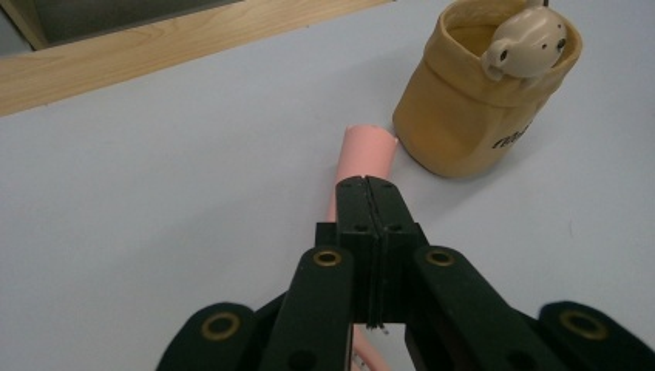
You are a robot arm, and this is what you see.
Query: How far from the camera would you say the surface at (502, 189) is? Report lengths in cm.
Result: 21.0cm
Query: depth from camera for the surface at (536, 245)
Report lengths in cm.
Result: 19.0cm
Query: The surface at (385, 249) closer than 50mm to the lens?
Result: nope
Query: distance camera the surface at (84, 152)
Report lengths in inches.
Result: 8.0in
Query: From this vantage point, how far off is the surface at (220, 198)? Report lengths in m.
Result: 0.192m
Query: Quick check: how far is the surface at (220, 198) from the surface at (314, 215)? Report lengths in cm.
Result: 5.5cm
